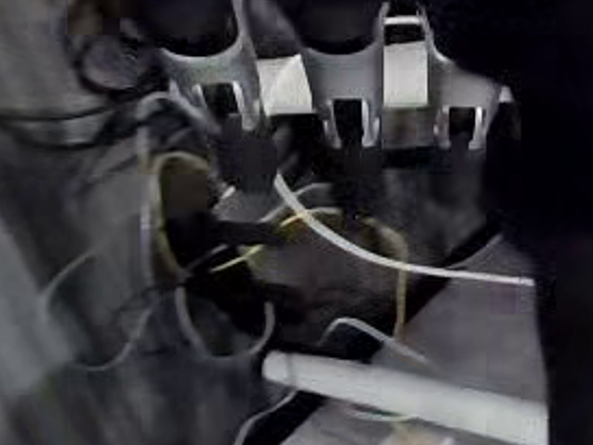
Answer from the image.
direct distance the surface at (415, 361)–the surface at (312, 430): 0.162 meters.
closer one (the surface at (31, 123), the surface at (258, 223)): The surface at (31, 123).
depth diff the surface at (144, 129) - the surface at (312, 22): 0.711 meters.
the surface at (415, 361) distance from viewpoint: 0.810 meters.
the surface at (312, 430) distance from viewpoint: 0.840 meters.
